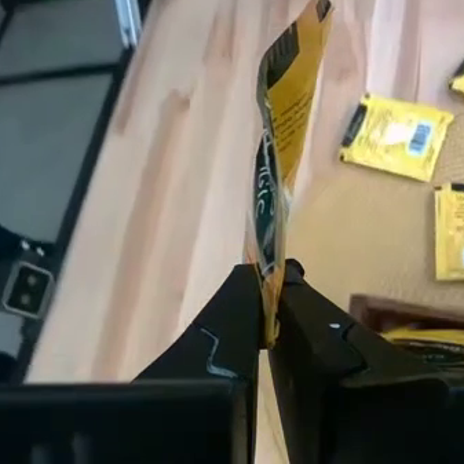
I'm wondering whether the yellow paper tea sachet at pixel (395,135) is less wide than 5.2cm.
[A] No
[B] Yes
A
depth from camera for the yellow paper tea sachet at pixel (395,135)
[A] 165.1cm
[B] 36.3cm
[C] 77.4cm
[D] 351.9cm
B
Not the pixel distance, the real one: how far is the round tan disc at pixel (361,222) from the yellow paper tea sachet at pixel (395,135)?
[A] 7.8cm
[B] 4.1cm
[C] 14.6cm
A
